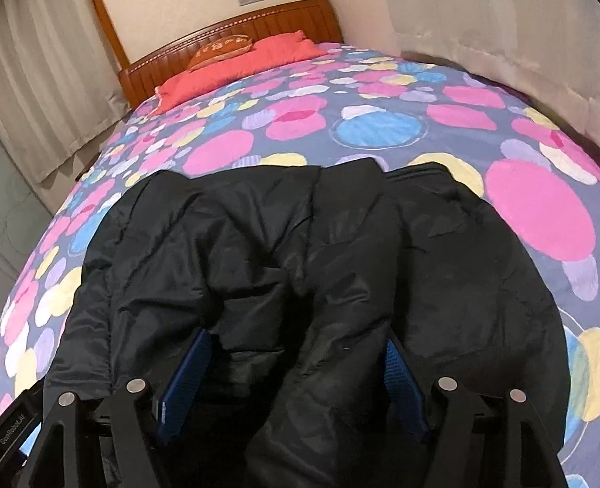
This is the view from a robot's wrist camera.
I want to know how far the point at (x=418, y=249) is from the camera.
16.0 cm.
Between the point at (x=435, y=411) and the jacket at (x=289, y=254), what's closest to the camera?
The point at (x=435, y=411).
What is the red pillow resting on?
The red pillow is resting on the bed, next to the headboard.
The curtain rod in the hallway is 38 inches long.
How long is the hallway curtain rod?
The hallway curtain rod is 38 inches long.
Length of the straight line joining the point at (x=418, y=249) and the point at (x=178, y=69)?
182.5 cm.
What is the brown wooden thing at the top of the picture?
A bed headboard.
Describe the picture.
A black padded garment lies on a bed with a colorful spotted sheet, with pillows by a wooden headboard at the far end and gripper fingers at the bottom edge.
